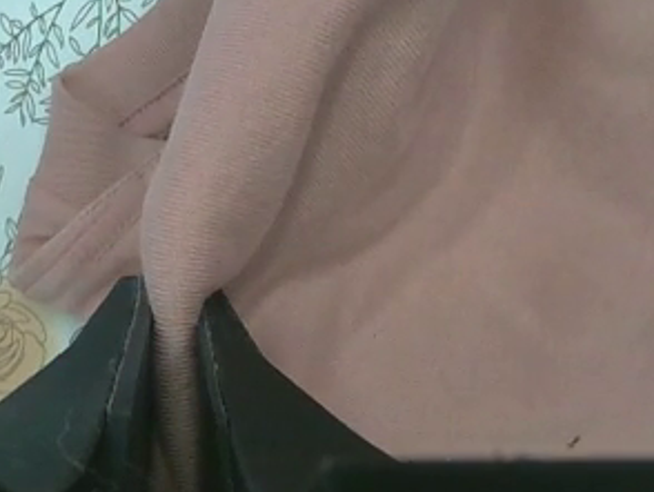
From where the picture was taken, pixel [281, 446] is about 8 cm away.
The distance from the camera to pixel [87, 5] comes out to 21 cm.
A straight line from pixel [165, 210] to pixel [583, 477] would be 11 cm long.
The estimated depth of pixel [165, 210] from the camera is 13 cm.
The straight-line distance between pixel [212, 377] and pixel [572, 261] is 10 cm.
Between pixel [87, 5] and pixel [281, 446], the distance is 16 cm.
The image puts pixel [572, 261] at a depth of 18 cm.
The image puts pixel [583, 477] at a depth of 4 cm.
